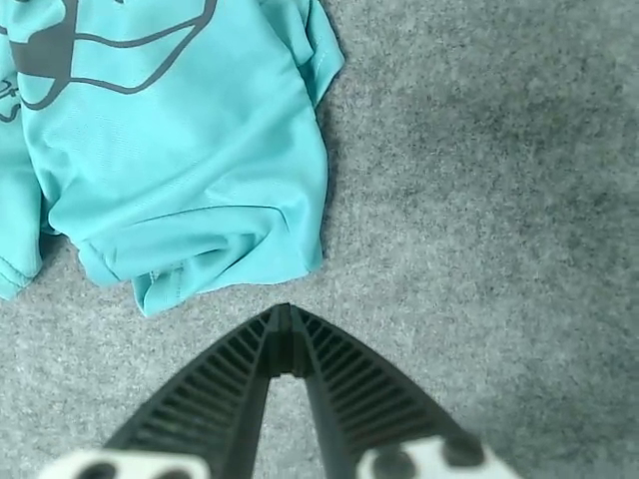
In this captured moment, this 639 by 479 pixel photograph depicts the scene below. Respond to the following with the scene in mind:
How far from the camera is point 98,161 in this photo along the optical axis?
0.216m

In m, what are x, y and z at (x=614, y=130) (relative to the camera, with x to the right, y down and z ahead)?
(0.141, -0.053, 0.215)

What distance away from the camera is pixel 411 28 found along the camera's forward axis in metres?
0.217

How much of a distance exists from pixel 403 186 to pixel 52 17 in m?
0.168

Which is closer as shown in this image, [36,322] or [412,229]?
[412,229]

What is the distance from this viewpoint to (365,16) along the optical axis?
8.58 inches

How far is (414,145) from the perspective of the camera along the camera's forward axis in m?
0.226

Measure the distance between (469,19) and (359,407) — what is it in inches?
7.77

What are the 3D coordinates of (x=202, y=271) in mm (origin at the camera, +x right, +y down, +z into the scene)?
(-59, 16, 229)

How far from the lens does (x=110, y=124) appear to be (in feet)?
0.676

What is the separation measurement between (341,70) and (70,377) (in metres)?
0.233

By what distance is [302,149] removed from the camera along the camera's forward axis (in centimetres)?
21.0

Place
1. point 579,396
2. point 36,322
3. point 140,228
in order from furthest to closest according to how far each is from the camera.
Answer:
point 36,322 → point 579,396 → point 140,228

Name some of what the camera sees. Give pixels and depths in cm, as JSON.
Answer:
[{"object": "teal shirt", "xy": [180, 160], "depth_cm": 20.9}]

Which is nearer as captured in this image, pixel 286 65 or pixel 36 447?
pixel 286 65

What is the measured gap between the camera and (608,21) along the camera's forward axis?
20.8cm

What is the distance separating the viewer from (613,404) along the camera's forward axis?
23.6 centimetres

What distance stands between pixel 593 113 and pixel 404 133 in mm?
88
